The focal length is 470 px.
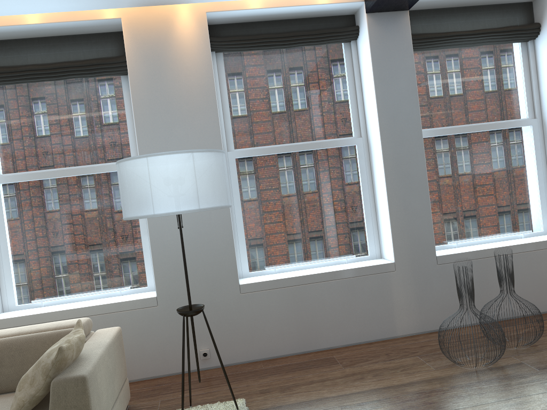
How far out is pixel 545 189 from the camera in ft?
15.7

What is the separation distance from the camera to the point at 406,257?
4.24 m

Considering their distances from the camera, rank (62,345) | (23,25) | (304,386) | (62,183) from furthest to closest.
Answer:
(62,183) > (23,25) > (304,386) > (62,345)

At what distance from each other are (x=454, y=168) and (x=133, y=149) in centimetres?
306

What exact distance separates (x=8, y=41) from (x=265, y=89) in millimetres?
2245

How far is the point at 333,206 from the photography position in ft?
14.7

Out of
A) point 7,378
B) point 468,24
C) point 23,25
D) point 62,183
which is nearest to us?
point 7,378

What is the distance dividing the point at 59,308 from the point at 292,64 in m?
2.98

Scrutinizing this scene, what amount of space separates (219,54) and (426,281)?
280 cm

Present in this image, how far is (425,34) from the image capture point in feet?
14.7

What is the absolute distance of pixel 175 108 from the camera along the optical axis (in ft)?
13.0

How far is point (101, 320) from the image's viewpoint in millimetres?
3899

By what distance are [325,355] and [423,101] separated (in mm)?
2593

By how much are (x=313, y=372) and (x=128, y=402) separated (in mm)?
1377

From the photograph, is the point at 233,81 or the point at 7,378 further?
the point at 233,81

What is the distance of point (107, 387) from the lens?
2.85 m

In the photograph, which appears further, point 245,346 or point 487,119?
point 487,119

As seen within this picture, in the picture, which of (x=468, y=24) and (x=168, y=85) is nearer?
(x=168, y=85)

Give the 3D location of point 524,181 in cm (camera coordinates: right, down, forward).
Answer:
(252, -23, 475)

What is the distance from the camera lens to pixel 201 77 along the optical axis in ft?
13.1

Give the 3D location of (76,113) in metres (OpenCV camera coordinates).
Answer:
(-1.76, -0.81, 4.21)

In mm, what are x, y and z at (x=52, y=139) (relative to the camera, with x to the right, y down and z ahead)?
(-1954, -584, 4190)

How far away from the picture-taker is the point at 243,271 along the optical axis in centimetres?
438
